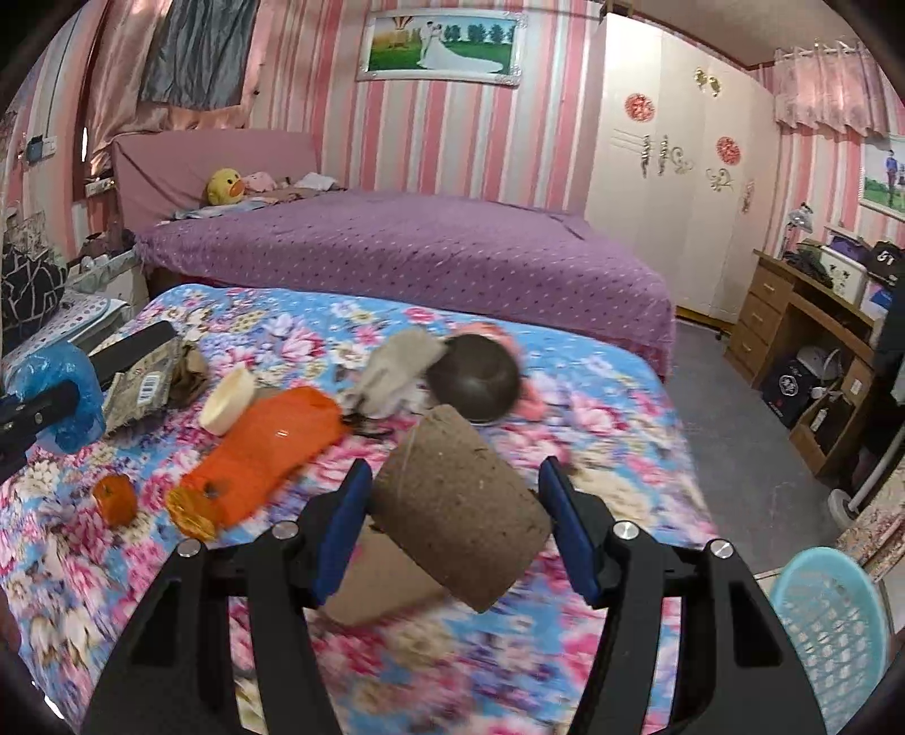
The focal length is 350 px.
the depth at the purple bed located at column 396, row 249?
Around 92 centimetres
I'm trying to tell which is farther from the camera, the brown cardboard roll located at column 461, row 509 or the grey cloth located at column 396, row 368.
The grey cloth
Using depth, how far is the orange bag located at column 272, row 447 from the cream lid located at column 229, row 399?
Around 6 centimetres
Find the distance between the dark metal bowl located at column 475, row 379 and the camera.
Around 30 centimetres
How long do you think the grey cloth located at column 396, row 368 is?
Around 8 centimetres
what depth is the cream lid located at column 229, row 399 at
Around 22 centimetres
